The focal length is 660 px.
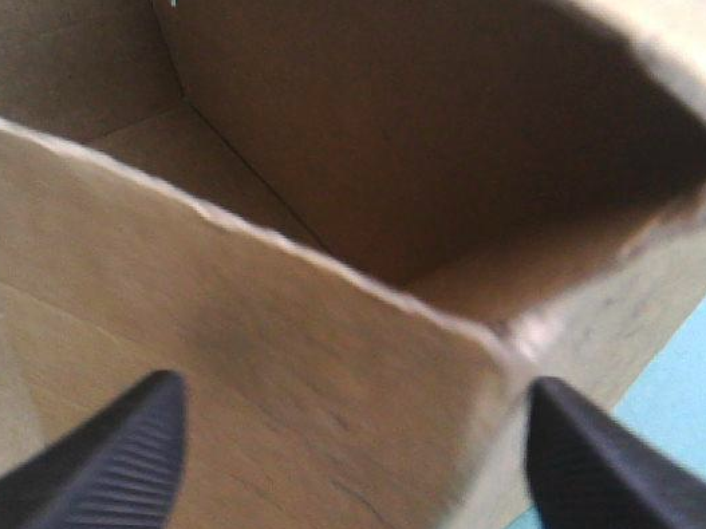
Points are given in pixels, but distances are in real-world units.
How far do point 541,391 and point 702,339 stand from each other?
22.7cm

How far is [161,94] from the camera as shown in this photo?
36.6 centimetres

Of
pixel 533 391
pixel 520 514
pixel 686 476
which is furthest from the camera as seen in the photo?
pixel 520 514

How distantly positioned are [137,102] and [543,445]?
31.1cm

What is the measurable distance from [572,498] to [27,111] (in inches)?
12.84

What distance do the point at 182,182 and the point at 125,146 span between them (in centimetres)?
4.3

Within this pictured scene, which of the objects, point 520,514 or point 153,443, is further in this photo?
point 520,514

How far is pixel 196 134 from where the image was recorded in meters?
0.36

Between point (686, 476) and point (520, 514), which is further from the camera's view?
point (520, 514)

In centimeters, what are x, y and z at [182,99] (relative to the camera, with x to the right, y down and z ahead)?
(-9.7, -9.4, 37.5)

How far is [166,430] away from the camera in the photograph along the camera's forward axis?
0.370 ft

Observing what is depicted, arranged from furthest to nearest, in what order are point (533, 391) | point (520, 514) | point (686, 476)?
point (520, 514) > point (533, 391) > point (686, 476)

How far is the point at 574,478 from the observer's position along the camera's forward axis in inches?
4.01

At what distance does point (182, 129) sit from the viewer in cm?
36.4

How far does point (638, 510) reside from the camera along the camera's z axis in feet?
0.27

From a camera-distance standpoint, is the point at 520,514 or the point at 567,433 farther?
the point at 520,514

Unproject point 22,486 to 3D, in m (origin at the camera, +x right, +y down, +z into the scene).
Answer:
(-0.039, 0.027, 0.080)

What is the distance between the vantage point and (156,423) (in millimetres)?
107

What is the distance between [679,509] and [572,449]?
24 mm

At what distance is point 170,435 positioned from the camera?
0.12 m

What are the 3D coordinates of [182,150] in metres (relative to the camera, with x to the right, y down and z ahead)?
(-0.092, -0.061, 0.355)

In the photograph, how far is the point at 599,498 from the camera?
94 mm
